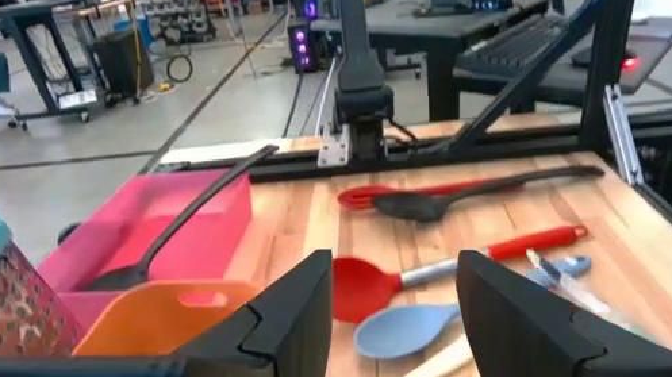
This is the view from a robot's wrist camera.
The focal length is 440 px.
> I wonder if the spoons @ <367, 281> is further away from the camera than the surface at <425, 23>. True or false?
false
> Who's farther from the camera here, the surface at <137, 235> or the surface at <406, 311>?
surface at <137, 235>
> Depth estimate for the surface at <27, 16>, please. (in inches) Roughly is fine. Digits only.
139
> Which has the larger distance to the camera, the surface at <230, 287> or the surface at <529, 250>?
surface at <529, 250>
> How far away from the viewer does the surface at <191, 191> sit (inches)? Roughly is fine. Digits only.
26
